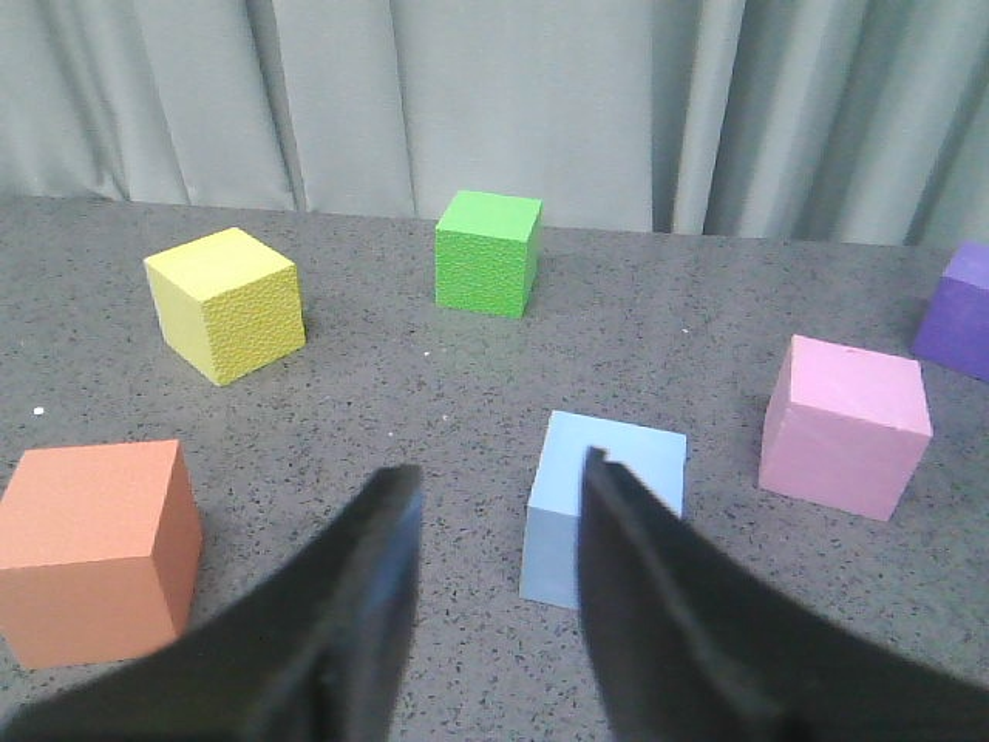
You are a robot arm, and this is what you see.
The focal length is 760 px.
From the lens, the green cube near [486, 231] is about 48.8 centimetres away.
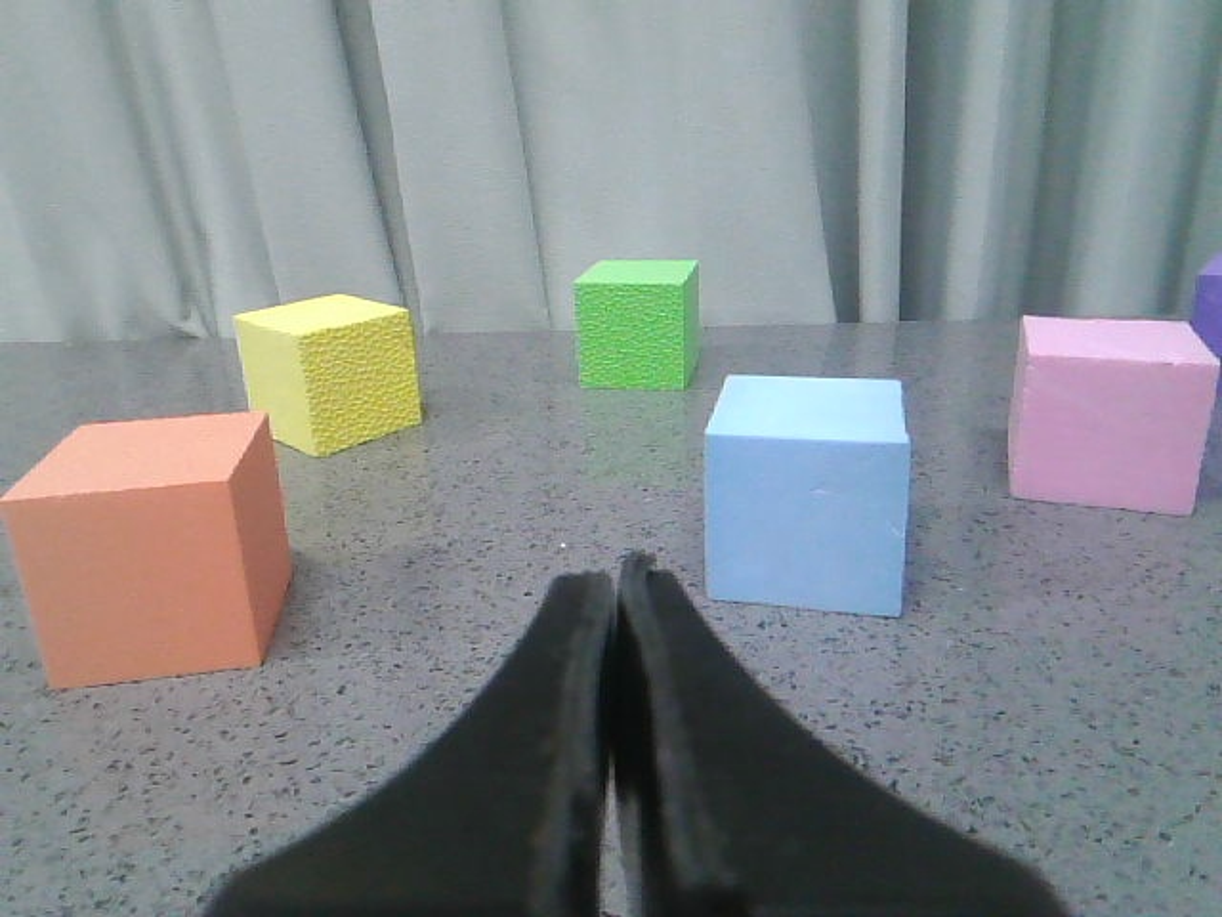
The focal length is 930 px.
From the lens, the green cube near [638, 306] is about 50.4 centimetres away.
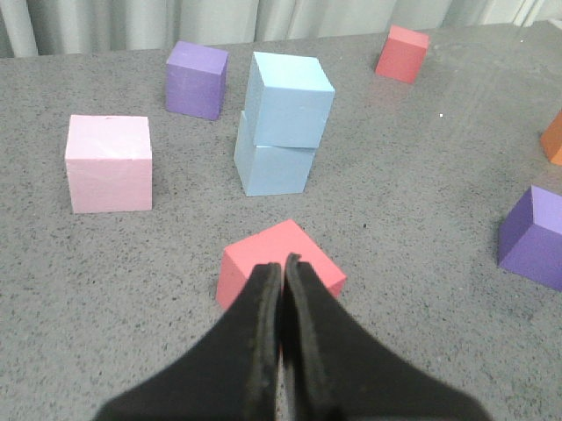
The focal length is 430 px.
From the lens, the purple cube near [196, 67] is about 46.8 centimetres away.
